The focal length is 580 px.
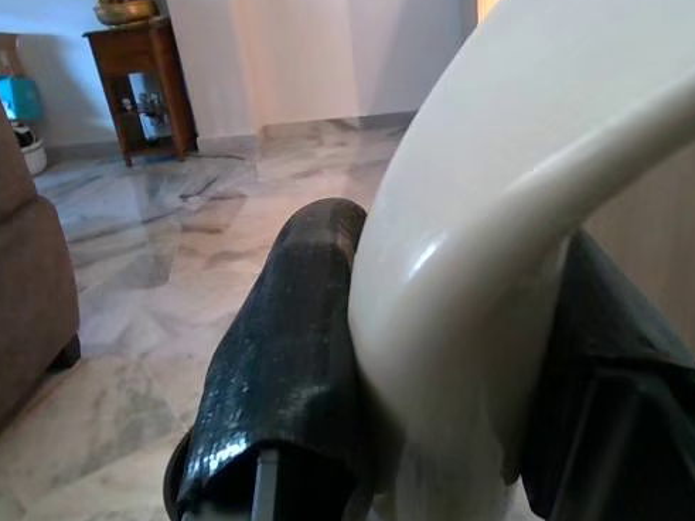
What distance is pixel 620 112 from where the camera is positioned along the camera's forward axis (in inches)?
2.36

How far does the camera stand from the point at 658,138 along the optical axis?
0.060 metres

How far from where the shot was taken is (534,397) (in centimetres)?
7.0

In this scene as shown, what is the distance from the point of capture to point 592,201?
0.219 feet
